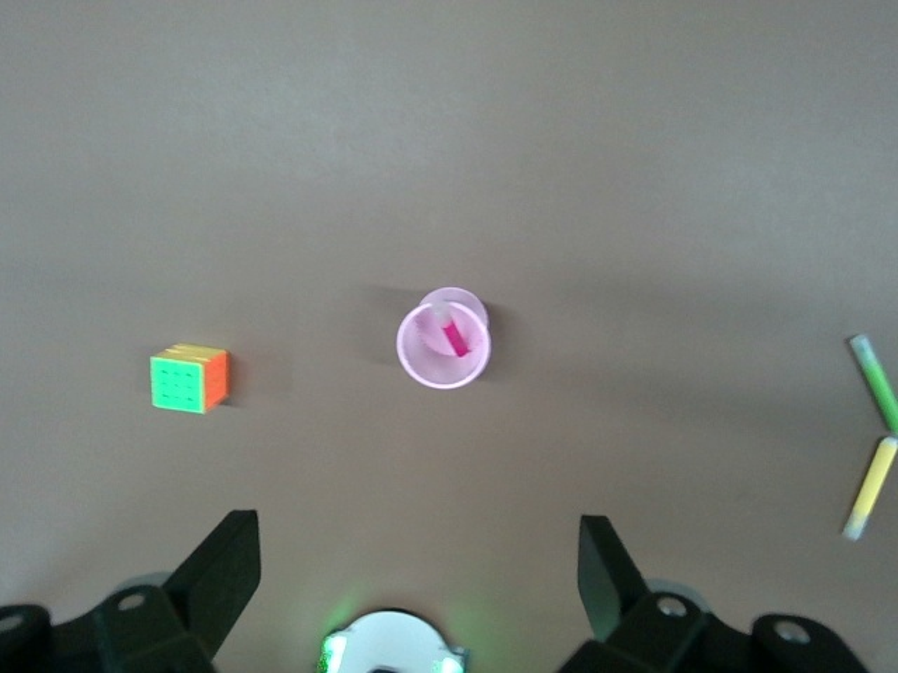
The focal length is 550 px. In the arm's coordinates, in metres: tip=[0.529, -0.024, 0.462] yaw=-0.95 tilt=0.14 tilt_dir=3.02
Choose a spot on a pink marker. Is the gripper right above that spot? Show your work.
Pink marker: pixel (441, 311)
Spot straight below the gripper: (479, 332)
Gap right in the image ≈ -0.039 m
Gap up in the image ≈ 0.017 m
Image right, in the arm's axes = (cos(yaw), sin(yaw)) = (cos(-0.95), sin(-0.95)) = (0.582, -0.813)
Image up, in the arm's axes = (-sin(yaw), cos(yaw)) = (0.813, 0.582)
Move = gap right * image right + gap up * image up = -0.039 * (0.582, -0.813) + 0.017 * (0.813, 0.582) = (-0.009, 0.042) m
New position = tip + move = (0.529, -0.024) + (-0.009, 0.042) = (0.520, 0.018) m
Distance to move = sqrt((-0.009)^2 + 0.042^2) = 0.043 m
Lined up (within 0.02 m)? 0.043 >= 0.02, so no
